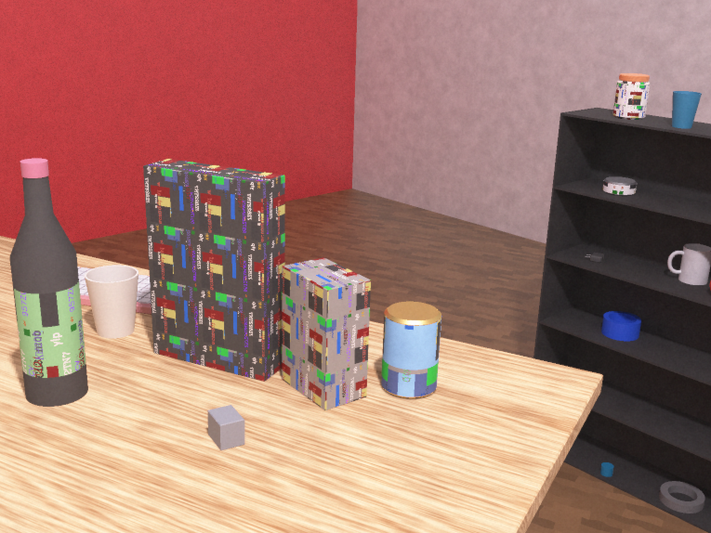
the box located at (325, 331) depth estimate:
100.1cm
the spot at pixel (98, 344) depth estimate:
120.0cm
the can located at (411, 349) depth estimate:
104.4cm
